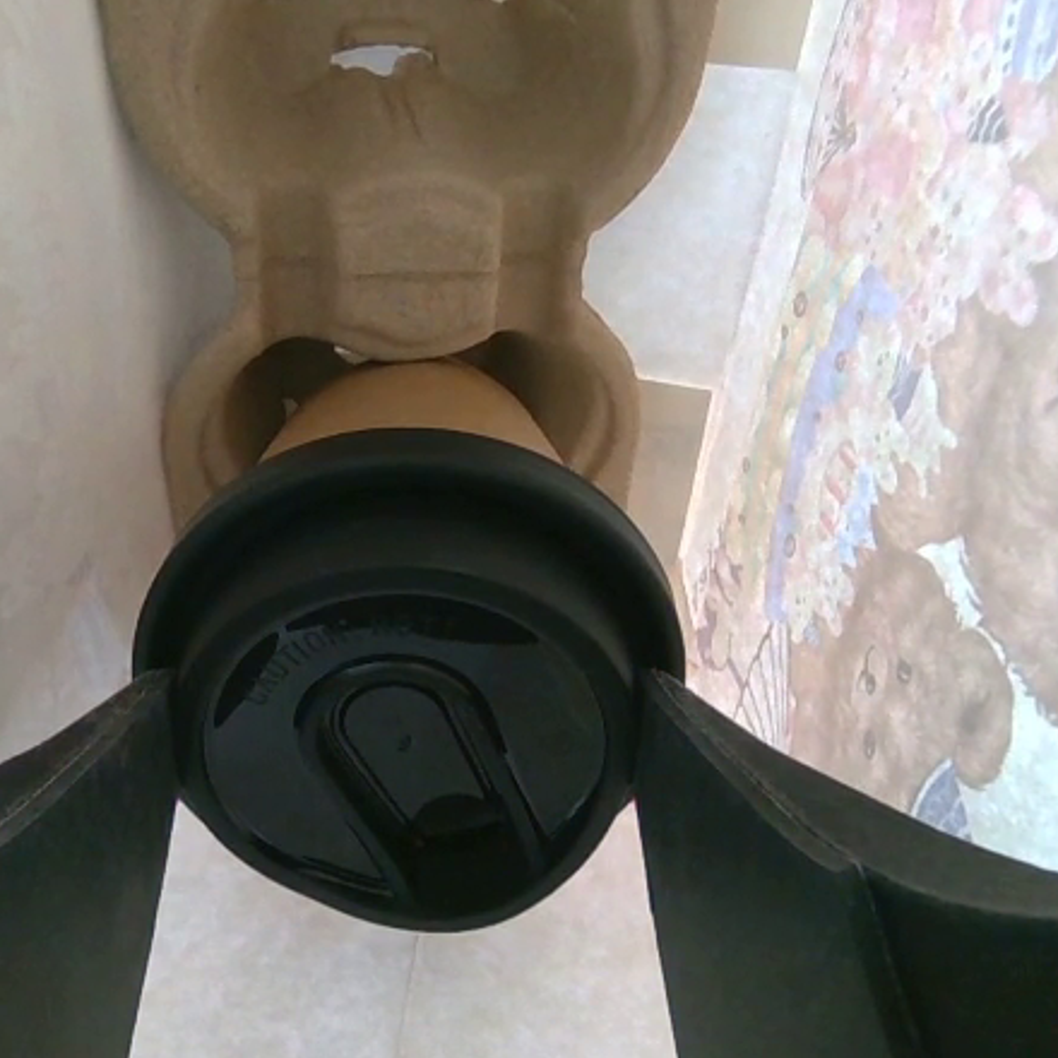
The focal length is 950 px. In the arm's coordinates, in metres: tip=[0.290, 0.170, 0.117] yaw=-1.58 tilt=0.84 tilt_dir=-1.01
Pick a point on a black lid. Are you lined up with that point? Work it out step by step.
Black lid: pixel (407, 623)
Where the gripper would land if lowered straight down: (408, 694)
Error right in the image ~ -0.008 m
Error up in the image ~ 0.020 m
Image right, in the arm's axes = (cos(yaw), sin(yaw)) = (cos(-1.58), sin(-1.58)) = (-0.009, -1.000)
Image up, in the arm's axes = (-sin(yaw), cos(yaw)) = (1.000, -0.009)
Move = error right * image right + error up * image up = -0.008 * (-0.009, -1.000) + 0.020 * (1.000, -0.009) = (0.020, 0.008) m
Target = tip + move = (0.290, 0.170) + (0.020, 0.008) = (0.310, 0.178) m
Distance to move = sqrt(0.020**2 + 0.008**2) = 0.022 m
Lined up (within 0.02 m)? 0.022 >= 0.02, so no
